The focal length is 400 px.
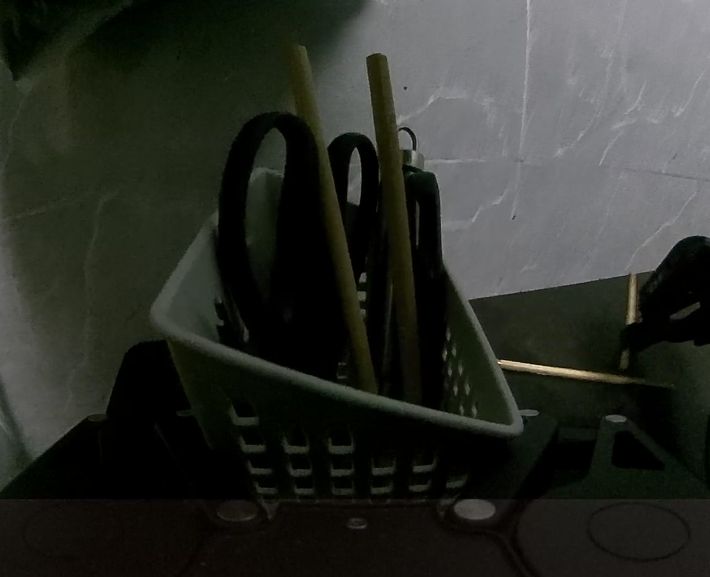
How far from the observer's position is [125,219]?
274 mm

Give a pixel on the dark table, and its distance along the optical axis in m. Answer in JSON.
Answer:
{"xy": [558, 324], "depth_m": 0.357}

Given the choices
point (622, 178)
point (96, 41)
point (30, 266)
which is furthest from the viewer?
point (622, 178)

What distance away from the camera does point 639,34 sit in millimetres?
288

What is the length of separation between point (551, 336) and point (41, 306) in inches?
18.42

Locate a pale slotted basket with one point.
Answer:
(353, 411)

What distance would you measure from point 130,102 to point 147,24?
0.201 ft

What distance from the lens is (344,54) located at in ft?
0.850

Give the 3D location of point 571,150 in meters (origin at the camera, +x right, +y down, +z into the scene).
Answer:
(0.216, -0.139, 0.345)

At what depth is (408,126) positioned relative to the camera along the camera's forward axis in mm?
298

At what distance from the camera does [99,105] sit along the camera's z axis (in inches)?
9.05

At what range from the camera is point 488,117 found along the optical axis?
31.0cm

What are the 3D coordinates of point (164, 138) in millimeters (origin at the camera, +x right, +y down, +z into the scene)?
(-139, -110, 257)

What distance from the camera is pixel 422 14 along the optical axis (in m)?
0.254

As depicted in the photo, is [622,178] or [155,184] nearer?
[155,184]

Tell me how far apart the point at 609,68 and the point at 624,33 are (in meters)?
0.052

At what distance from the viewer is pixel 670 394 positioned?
0.263 metres

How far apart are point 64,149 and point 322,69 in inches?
8.14

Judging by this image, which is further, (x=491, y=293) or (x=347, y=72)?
(x=491, y=293)
